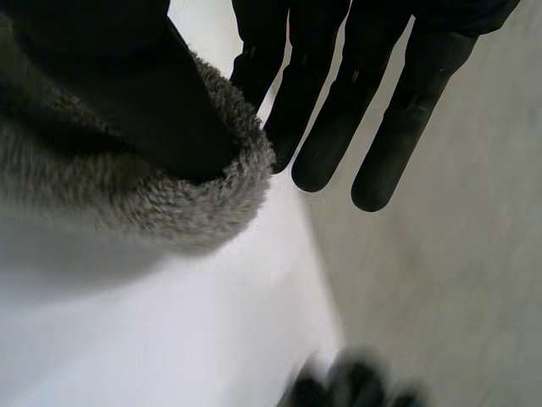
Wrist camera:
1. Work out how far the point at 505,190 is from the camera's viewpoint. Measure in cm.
52.9 cm.
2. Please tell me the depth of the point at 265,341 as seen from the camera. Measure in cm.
34.5 cm.
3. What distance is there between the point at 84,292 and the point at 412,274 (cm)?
54.5 cm.
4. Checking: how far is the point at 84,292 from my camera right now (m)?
0.182 m.
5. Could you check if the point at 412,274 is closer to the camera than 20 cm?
No.
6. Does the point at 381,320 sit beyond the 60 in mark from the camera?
No.
